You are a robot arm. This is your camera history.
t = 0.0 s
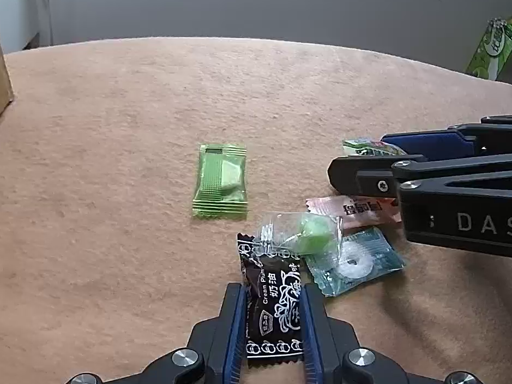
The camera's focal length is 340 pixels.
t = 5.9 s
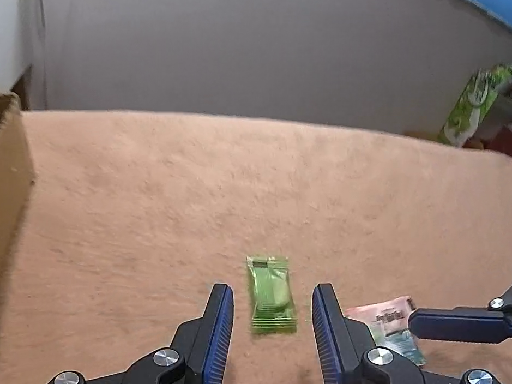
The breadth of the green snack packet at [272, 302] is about 0.9 inches.
